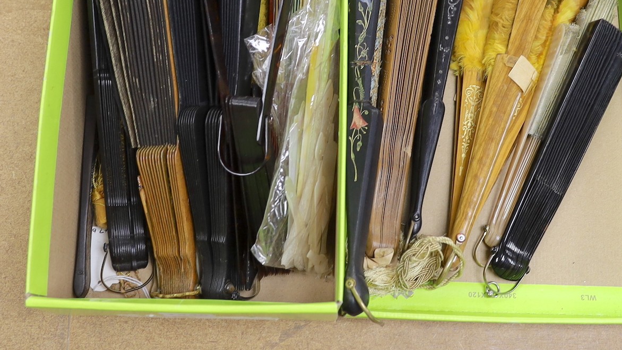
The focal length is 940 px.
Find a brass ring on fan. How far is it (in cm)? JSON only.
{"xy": [494, 283], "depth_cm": 69.7}
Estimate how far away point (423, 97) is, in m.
0.707
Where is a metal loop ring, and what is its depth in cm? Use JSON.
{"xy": [241, 173], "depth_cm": 64.8}
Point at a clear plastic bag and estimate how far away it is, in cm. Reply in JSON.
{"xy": [302, 132], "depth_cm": 65.8}
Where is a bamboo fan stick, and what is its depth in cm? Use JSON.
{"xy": [511, 72], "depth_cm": 70.3}
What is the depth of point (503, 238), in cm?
69.6
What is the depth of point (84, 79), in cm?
69.2
